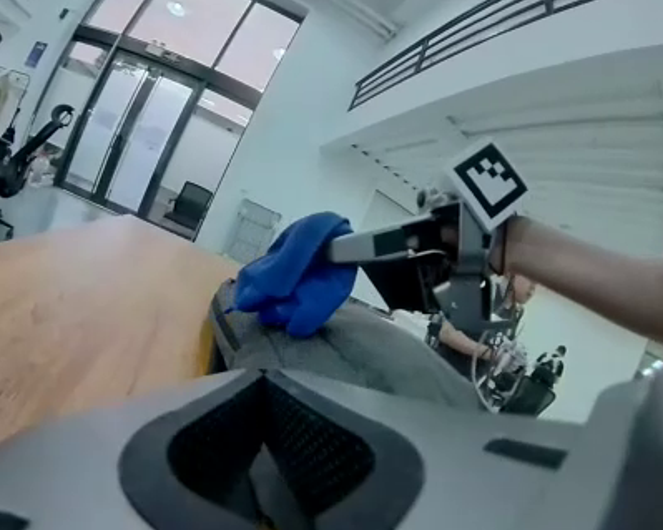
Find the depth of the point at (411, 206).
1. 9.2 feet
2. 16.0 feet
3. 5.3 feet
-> 2
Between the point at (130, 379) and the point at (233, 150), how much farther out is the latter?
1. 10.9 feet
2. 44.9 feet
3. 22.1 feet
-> 1
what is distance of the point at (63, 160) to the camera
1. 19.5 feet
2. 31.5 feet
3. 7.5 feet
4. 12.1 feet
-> 3
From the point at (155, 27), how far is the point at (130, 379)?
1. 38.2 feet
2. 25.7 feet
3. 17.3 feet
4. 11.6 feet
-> 3
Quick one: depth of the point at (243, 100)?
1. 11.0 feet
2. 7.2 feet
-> 1
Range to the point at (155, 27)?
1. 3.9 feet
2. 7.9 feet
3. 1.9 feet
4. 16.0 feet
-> 2
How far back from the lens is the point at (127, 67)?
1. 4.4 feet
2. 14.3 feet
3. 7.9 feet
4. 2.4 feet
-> 3
